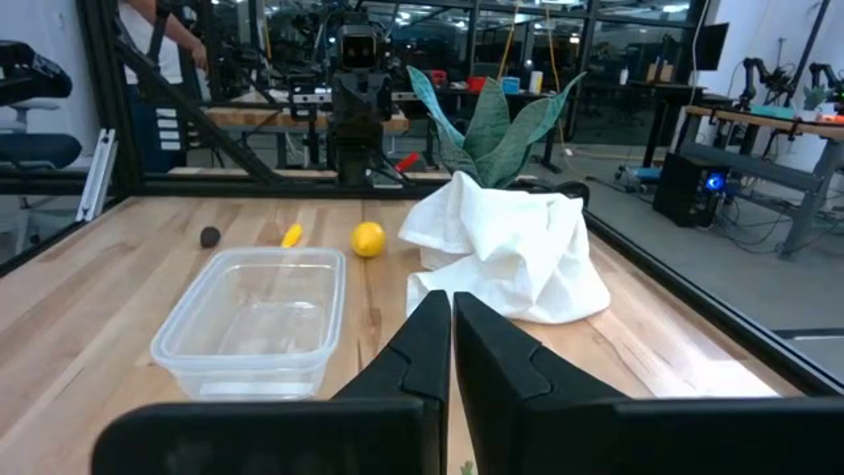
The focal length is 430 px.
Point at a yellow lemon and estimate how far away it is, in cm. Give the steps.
Position in the image: (367, 235)
Opposite edges: (351, 239), (385, 239)
Span in pixels = 385 - 351 = 34 px
Physical span ≈ 4.1 cm
Distance from the camera = focal length × physical span / span in pixels = 430 × 4.1 / 34 = 51.9 cm
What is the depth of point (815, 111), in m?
2.69
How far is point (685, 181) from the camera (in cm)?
306.6
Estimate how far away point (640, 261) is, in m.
0.54
